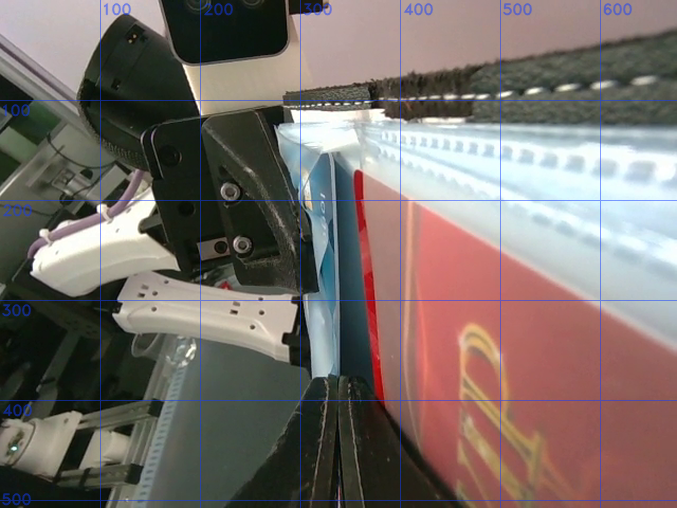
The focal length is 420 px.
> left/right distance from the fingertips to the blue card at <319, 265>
Left: 0.2 inches
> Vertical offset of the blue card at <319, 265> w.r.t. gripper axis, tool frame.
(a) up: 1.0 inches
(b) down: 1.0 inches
(a)
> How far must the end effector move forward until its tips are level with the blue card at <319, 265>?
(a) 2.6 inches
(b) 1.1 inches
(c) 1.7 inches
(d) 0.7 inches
(d)
